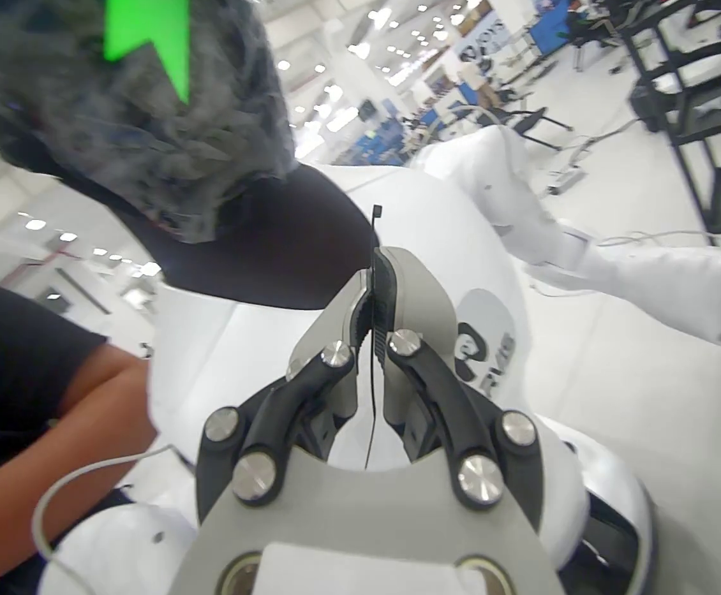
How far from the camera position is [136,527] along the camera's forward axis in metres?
0.186

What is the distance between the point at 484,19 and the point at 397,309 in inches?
234.79

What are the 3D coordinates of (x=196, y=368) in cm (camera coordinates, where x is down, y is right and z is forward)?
(4.3, -10.0, 18.8)

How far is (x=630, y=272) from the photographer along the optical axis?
0.411 meters

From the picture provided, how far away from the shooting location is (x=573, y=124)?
2964mm

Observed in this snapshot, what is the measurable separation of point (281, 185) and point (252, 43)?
78mm

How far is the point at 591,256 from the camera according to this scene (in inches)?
18.00

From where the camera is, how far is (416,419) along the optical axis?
8.6 centimetres

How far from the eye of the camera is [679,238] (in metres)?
1.458

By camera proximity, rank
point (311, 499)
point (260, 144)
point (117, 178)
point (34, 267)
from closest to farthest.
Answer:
1. point (311, 499)
2. point (117, 178)
3. point (260, 144)
4. point (34, 267)

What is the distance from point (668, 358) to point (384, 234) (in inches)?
60.05

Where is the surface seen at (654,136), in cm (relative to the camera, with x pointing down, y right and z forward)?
(-119.3, 221.4, 207.1)

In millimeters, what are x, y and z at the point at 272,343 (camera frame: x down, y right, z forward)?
(27, -51, 180)

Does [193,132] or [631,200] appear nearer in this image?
[193,132]

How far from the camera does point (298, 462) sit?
6.6cm

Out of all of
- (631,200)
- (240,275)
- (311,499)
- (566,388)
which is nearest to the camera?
(311,499)

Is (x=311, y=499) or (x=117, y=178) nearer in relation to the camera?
(x=311, y=499)

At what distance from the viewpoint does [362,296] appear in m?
0.111

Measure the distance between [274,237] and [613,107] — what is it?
401.1cm

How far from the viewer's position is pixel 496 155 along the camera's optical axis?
0.313 meters

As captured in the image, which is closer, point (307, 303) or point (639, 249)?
point (307, 303)

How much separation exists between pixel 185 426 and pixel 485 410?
0.601ft

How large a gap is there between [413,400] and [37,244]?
460.9 centimetres
